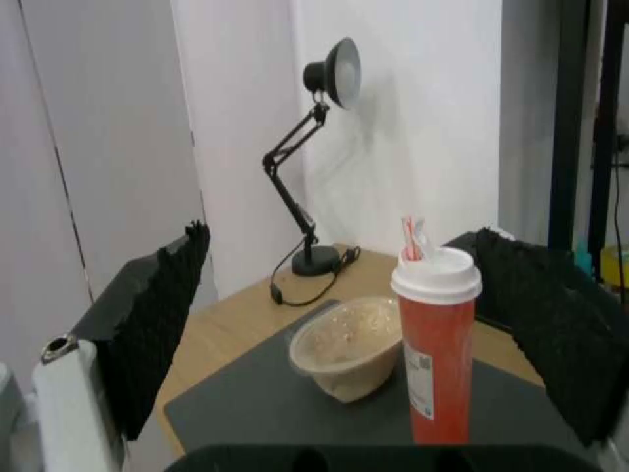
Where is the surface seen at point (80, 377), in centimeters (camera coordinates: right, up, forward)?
(-4.6, -2.1, 6.1)

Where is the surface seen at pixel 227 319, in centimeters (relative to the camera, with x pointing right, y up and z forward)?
(-20.4, -14.3, 73.0)

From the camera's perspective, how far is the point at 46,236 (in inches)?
36.05

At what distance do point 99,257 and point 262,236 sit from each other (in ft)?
1.79

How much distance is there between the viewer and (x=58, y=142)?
91.1 cm

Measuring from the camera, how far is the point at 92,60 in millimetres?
943

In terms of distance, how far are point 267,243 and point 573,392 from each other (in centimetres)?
121.9

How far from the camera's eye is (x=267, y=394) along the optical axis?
20.02 inches

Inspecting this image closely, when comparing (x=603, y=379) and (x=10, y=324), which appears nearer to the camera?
(x=603, y=379)

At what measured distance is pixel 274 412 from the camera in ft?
1.56

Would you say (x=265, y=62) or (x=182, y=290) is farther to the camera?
(x=265, y=62)

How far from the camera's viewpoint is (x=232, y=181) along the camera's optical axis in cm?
120.2

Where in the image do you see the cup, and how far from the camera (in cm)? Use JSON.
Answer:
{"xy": [436, 348], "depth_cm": 31.1}

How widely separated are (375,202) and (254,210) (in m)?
0.49

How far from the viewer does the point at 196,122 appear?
1.14m

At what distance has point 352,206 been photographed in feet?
3.50

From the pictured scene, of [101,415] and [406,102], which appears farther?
[406,102]

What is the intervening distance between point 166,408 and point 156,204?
2.407 feet
